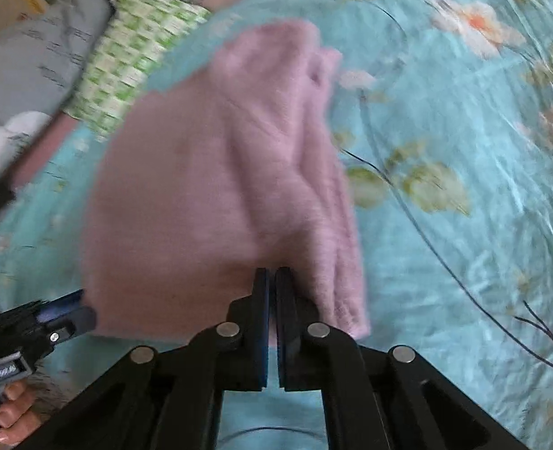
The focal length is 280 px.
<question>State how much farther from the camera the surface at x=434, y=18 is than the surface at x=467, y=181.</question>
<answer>Subtracting the depth of the surface at x=467, y=181 from that of the surface at x=434, y=18 gives 2.3 in.</answer>
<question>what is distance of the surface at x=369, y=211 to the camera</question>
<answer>The camera sees the surface at x=369, y=211 at a depth of 5.9 in.</answer>
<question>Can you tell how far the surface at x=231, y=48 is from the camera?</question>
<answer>The photo places the surface at x=231, y=48 at a depth of 8.3 in.</answer>
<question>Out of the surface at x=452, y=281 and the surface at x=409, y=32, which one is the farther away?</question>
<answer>Depth comparison of the surface at x=452, y=281 and the surface at x=409, y=32: the farther is the surface at x=409, y=32.</answer>
